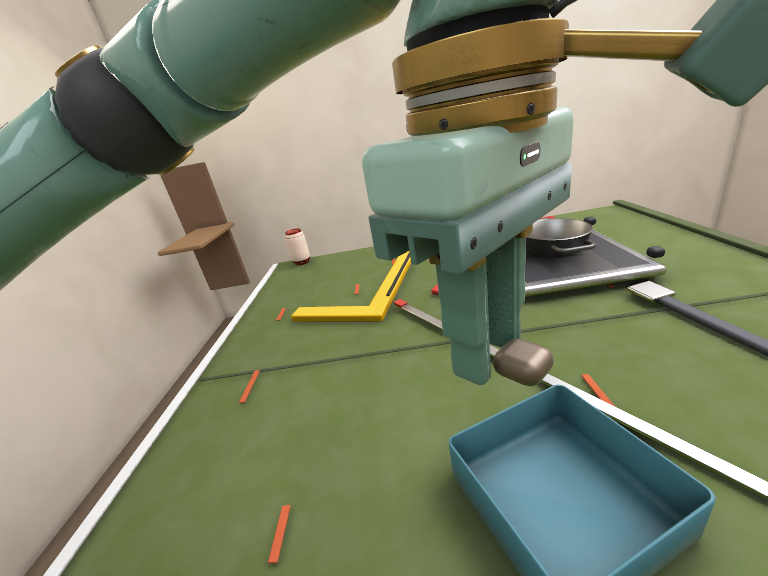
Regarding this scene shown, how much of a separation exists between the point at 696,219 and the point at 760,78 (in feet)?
9.871

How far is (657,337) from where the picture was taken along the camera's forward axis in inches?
21.04

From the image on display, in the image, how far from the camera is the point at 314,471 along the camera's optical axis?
16.84 inches

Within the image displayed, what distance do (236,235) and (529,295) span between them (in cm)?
212.2

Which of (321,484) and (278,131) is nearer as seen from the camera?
(321,484)

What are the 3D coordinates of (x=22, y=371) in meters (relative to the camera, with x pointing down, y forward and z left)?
(0.293, 1.217, 1.268)

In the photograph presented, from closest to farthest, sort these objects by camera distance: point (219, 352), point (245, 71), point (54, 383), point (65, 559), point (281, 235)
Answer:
point (245, 71) → point (65, 559) → point (219, 352) → point (54, 383) → point (281, 235)

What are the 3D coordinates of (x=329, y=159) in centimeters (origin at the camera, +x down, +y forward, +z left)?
(-79.0, 213.3, 33.5)

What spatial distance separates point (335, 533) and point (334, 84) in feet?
7.033

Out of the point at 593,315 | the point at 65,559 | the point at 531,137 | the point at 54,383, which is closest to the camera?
the point at 531,137

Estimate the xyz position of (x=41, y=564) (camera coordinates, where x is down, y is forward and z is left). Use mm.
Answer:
(916, 1149, 1135)

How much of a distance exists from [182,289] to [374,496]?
217.9cm

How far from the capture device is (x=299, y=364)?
629 millimetres

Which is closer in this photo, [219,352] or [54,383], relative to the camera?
[219,352]

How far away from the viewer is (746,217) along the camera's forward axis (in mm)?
2128

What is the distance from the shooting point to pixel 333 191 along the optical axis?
221.7cm

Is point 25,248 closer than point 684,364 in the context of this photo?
Yes

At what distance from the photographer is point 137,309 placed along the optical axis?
1777mm

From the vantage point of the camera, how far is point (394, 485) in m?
0.393

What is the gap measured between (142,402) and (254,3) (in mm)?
2040

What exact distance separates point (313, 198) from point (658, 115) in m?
2.133

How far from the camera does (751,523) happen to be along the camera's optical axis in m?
0.304

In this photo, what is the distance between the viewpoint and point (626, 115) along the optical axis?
2050 mm
